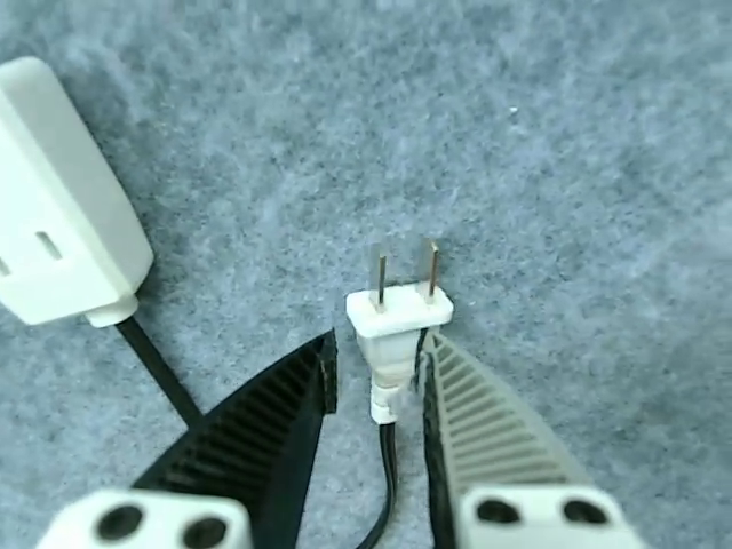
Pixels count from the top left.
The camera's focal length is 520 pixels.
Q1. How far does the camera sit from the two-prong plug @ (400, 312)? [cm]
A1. 11.4 cm

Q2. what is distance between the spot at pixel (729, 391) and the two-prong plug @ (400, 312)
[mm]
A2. 90 mm

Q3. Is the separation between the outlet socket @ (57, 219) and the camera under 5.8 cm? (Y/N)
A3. N

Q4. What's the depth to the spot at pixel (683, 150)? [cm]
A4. 9.8 cm

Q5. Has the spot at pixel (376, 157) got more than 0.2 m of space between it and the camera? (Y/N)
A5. N

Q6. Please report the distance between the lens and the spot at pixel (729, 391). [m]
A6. 0.132 m

